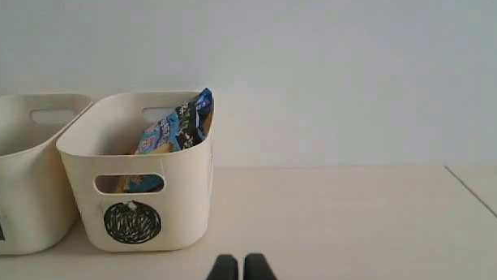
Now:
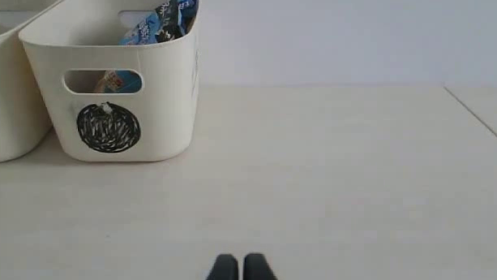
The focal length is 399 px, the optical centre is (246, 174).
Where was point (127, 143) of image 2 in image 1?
[149, 235]
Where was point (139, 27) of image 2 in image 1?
[160, 124]
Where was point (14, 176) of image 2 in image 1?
[44, 268]
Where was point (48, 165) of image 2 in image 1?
[75, 256]
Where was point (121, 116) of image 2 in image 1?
[144, 212]
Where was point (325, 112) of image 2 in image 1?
[332, 194]
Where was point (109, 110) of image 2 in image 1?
[134, 207]
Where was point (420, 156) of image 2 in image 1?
[424, 240]
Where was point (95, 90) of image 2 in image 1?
[120, 184]
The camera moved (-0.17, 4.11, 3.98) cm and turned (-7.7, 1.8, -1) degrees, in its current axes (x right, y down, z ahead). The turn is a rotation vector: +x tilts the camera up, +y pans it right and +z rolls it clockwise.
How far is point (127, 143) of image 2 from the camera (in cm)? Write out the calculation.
Match in image 1: (149, 235)
Lens distortion: small
Corrected for the turn = (149, 235) rotated by (7.7, -1.8, 1) degrees = (136, 179)
Shift in y = 179 - 143 = 36 px
Pixels from centre = 179 - 174 = 5 px
Depth = (focal length · move down - pixels from centre · move ahead) / shift = (399 · 4.11 - 5 · 3.98) / 36 = (1639.89 - 19.9) / 36 = 1619.99 / 36 = 45.0 cm
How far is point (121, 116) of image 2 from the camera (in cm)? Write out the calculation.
Match in image 1: (144, 212)
Lens distortion: small
Corrected for the turn = (144, 212) rotated by (7.7, -1.8, 1) degrees = (131, 156)
Shift in y = 156 - 116 = 40 px
Pixels from centre = 156 - 174 = -18 px
Depth = (focal length · move down - pixels from centre · move ahead) / shift = (399 · 4.11 - (-18) · 3.98) / 40 = (1639.89 - (-71.64)) / 40 = 1711.53 / 40 = 42.8 cm
